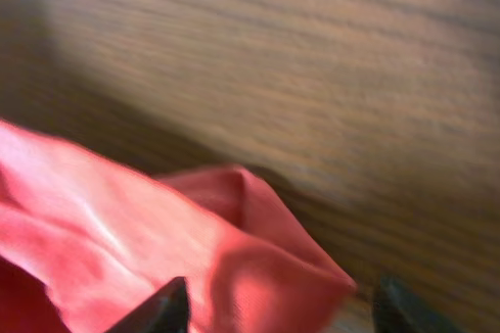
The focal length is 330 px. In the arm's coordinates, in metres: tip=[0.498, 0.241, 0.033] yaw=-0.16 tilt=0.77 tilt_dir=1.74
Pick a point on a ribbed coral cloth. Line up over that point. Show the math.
Ribbed coral cloth: at (81, 233)
Spot straight below the gripper: (303, 297)
Gap right in the image ~ -0.103 m
Gap up in the image ~ 0.025 m
Image right, in the arm's axes = (cos(yaw), sin(yaw)) = (cos(-0.16), sin(-0.16)) = (0.987, -0.159)
Image up, in the arm's axes = (-sin(yaw), cos(yaw)) = (0.159, 0.987)
Move = gap right * image right + gap up * image up = -0.103 * (0.987, -0.159) + 0.025 * (0.159, 0.987) = (-0.098, 0.041) m
Goal = tip + move = (0.498, 0.241) + (-0.098, 0.041) = (0.400, 0.282) m
Length of the move = sqrt((-0.098)**2 + 0.041**2) = 0.106 m
Lined up already (within 0.02 m)? 0.106 >= 0.02, so no
